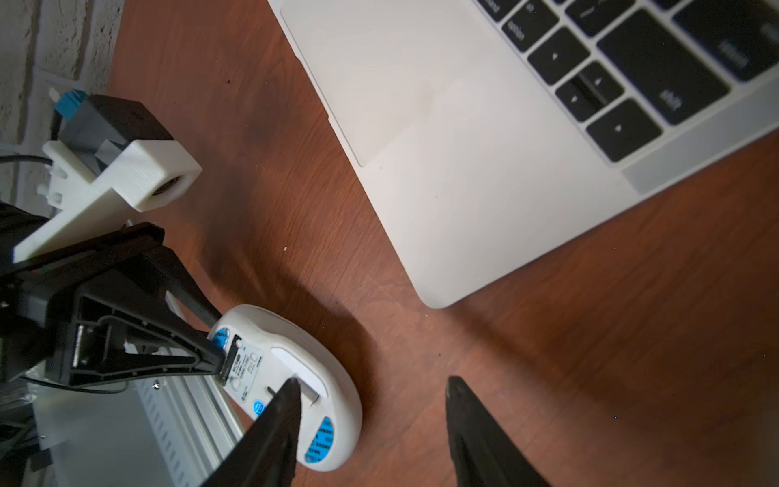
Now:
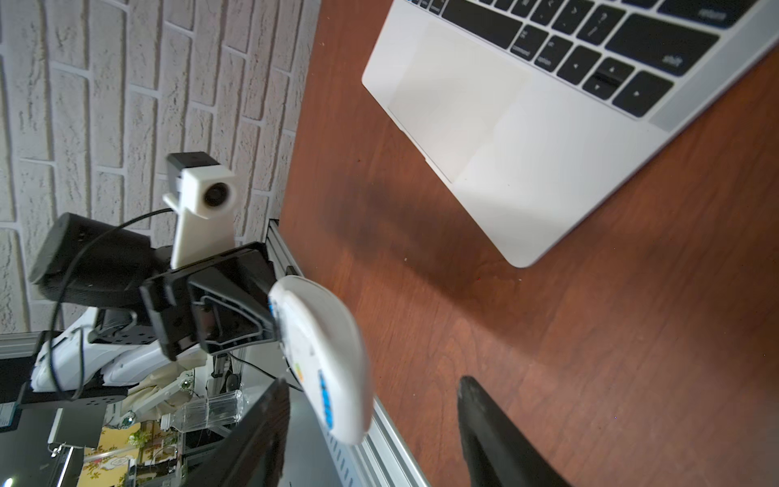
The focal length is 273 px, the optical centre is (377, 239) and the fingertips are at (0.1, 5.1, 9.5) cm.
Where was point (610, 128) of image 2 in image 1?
[577, 165]
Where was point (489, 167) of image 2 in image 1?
[415, 162]
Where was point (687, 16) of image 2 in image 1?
[705, 43]
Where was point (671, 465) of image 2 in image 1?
out of view
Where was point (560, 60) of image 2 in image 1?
[537, 39]
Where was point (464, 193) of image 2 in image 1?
[376, 186]
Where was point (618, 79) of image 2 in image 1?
[601, 98]
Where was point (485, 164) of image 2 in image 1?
[410, 155]
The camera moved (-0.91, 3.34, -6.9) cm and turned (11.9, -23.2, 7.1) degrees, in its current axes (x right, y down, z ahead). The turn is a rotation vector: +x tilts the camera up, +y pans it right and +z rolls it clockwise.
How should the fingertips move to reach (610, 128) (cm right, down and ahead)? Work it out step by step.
In image 1: (577, 165)
Lens distortion: small
Corrected for the turn = (577, 165) rotated by (-11.9, 23.2, -7.1) degrees = (797, 157)
Shift in x = 797 - 610 = 187 px
Pixels from centre = 797 - 377 = 420 px
Depth = (focal length * move right - pixels from centre * move ahead) / shift = (273 * (-0.91) - 420 * (-6.9)) / 187 = (-248.43 - (-2898)) / 187 = 2649.57 / 187 = 14.2 cm
Right of the camera: about 12.2 cm
Down from the camera: about -5.4 cm
From the fingertips = (right, down, depth) - fingertips = (12.2, -5.4, 14.2) - (0.1, 5.1, 9.5) = (12.1, -10.5, 4.7) cm
Between the fingers? no
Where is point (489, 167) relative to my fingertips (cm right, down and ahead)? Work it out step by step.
In image 1: (415, 162)
Lens distortion: small
Corrected for the turn = (415, 162) rotated by (-11.9, 23.2, -7.1) degrees = (529, 203)
Shift in x = 529 - 489 = 40 px
Pixels from centre = 529 - 377 = 152 px
Depth = (focal length * move right - pixels from centre * move ahead) / shift = (273 * (-0.91) - 152 * (-6.9)) / 40 = (-248.43 - (-1048.8)) / 40 = 800.37 / 40 = 20.0 cm
Right of the camera: about 8.3 cm
Down from the camera: about -4.9 cm
From the fingertips = (right, down, depth) - fingertips = (8.3, -4.9, 20.0) - (0.1, 5.1, 9.5) = (8.2, -10.0, 10.5) cm
Between the fingers? no
